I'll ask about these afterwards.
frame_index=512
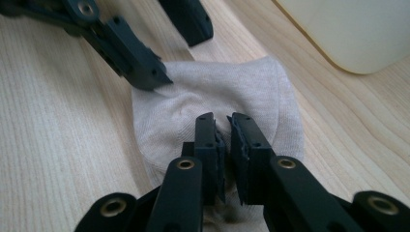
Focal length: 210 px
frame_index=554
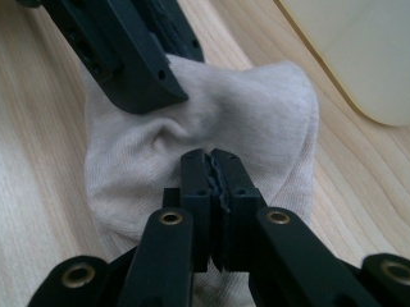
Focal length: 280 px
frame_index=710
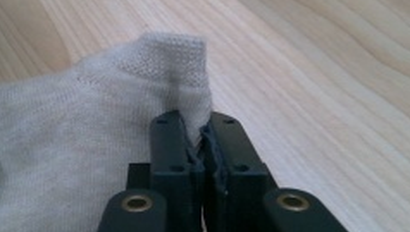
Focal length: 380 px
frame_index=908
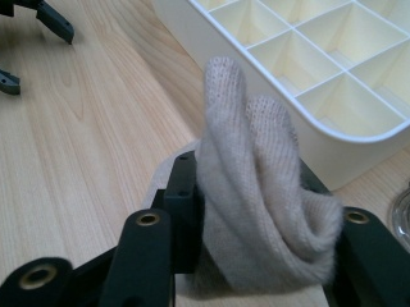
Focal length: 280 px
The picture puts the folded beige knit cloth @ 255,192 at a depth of 6.6 cm.
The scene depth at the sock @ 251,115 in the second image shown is 8.5 cm.
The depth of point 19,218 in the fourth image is 20.5 cm.
